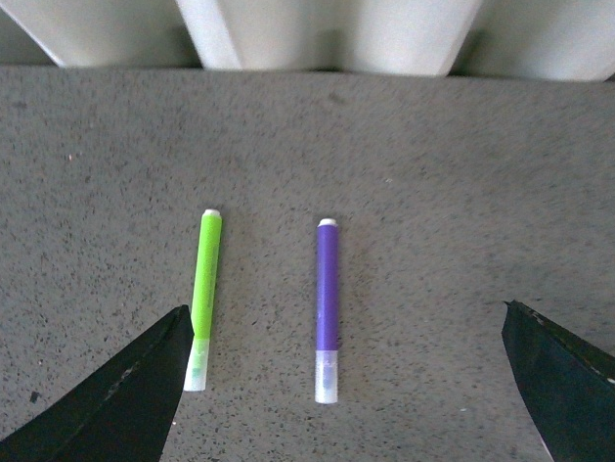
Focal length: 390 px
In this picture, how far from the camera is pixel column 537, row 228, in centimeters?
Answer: 31.3 centimeters
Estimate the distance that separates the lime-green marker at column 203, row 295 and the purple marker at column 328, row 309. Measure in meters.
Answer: 0.092 meters
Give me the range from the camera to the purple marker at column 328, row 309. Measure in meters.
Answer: 0.285 meters
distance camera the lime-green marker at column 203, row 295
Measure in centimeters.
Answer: 28.5 centimeters
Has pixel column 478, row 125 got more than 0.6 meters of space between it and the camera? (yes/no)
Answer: No
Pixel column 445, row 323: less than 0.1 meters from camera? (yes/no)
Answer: No
